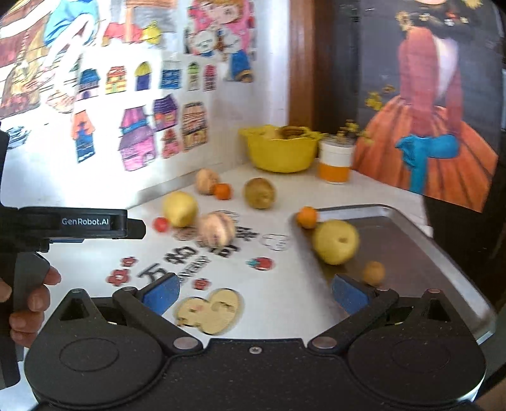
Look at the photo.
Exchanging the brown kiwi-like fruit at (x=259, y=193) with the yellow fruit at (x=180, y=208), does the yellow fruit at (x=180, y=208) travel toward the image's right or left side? right
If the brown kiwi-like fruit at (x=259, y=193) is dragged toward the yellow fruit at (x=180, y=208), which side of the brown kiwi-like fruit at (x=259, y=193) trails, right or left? right
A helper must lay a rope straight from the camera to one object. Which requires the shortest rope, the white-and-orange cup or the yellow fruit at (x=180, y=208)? the yellow fruit
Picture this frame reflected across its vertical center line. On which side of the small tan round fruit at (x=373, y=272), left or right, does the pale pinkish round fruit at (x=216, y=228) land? right
